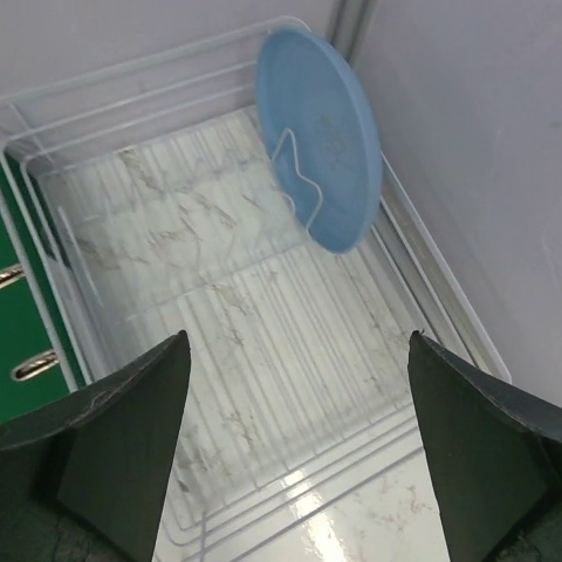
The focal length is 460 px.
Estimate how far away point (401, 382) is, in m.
0.473
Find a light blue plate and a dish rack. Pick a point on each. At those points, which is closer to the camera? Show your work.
Light blue plate: at (323, 141), depth ≈ 40.9 cm
Dish rack: at (282, 351), depth ≈ 46.3 cm
Compare the depths: 40.9 < 46.3
Closer to the camera: light blue plate
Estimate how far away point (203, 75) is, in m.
0.451
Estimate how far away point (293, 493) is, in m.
0.429
